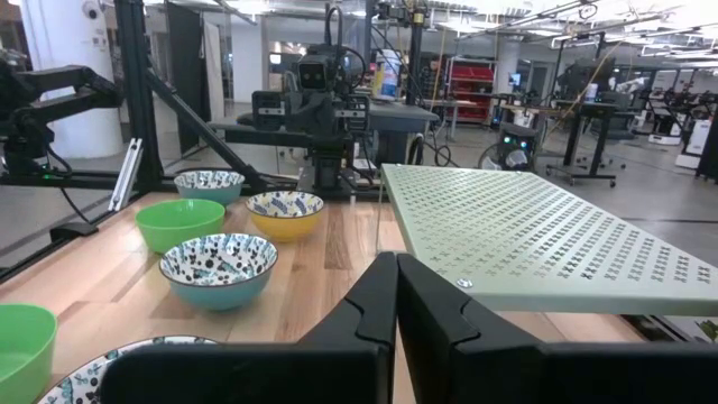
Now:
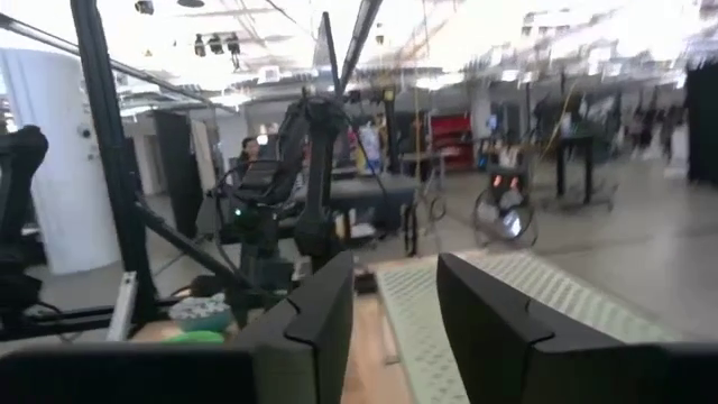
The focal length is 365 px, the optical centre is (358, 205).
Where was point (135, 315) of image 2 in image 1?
[138, 181]
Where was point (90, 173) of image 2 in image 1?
[94, 57]
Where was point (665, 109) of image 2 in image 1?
[698, 95]
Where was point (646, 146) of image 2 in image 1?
[666, 131]
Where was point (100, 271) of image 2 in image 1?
[101, 159]
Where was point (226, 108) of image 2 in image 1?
[242, 15]
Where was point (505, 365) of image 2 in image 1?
on the gripper
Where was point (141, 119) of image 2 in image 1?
[152, 13]
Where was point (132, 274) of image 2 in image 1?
[139, 141]
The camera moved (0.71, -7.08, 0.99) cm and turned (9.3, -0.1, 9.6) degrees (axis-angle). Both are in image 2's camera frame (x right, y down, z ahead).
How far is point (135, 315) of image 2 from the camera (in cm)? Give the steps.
In image 1: (138, 181)
Lens distortion: small
Without the rotation = (138, 181) rotated by (-9.3, 0.1, -9.6) degrees = (141, 278)
Parallax in y = 278 − 315 = -37 px
Pixels from centre = 278 − 205 = 73 px
Depth = (focal length × move down − pixels from centre × move ahead) ÷ parallax = (365 × (-7.08) − 73 × 0.99) ÷ (-37) = (-2584.2 − 72.27) ÷ (-37) = -2656.47 ÷ (-37) = 71.8 cm
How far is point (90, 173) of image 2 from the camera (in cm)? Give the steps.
In image 1: (94, 57)
Lens distortion: small
Without the rotation = (94, 57) rotated by (-9.3, 0.1, -9.6) degrees = (90, 165)
Parallax in y = 165 − 173 = -8 px, too small to triangulate
Estimated depth ≈ 363.4 cm
